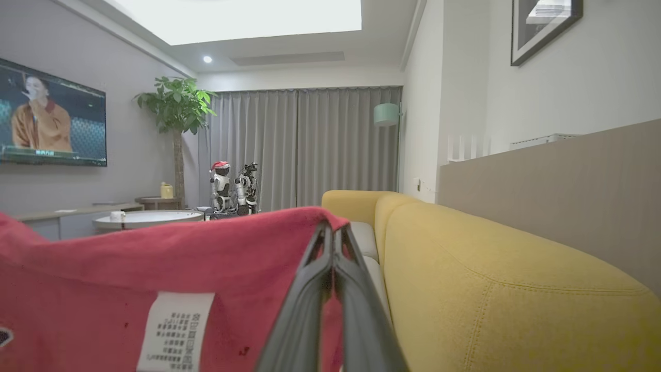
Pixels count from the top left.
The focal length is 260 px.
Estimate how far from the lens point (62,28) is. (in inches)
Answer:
77.9 in
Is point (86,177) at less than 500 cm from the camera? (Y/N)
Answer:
Y
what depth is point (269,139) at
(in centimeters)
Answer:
374.0 cm
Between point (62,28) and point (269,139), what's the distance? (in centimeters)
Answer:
227.9 cm
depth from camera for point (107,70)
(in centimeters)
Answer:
240.4 cm
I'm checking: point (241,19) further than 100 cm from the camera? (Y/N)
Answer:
Y
